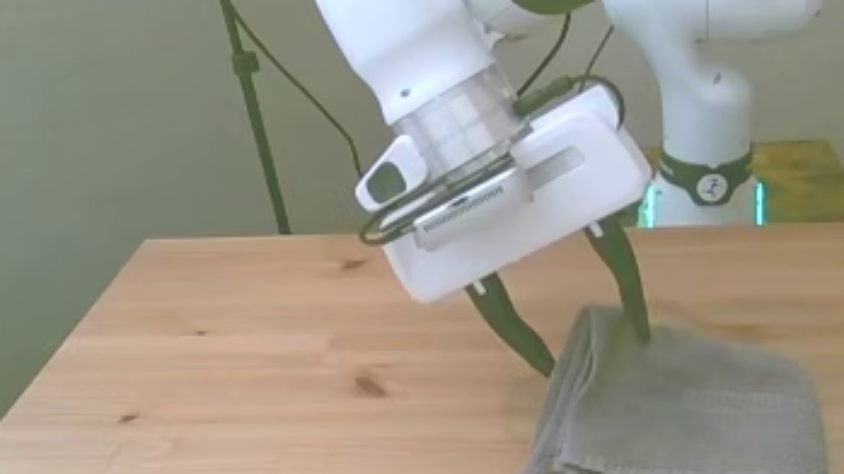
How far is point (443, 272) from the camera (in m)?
0.698
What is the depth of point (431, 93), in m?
0.620
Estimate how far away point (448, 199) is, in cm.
67.4
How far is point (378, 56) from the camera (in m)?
0.617
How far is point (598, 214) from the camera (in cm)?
65.8
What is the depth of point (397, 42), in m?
0.611
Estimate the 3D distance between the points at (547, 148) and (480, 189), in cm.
5.9
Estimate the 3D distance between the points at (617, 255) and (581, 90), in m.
0.116
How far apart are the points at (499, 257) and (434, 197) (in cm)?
6.3
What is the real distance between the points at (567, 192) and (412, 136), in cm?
11.0
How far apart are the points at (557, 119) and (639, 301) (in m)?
0.145
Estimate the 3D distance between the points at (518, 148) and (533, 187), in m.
0.028
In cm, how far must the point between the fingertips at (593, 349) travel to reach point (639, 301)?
5.6
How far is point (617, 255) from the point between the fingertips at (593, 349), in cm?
8.4
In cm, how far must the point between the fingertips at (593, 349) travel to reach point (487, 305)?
8.6
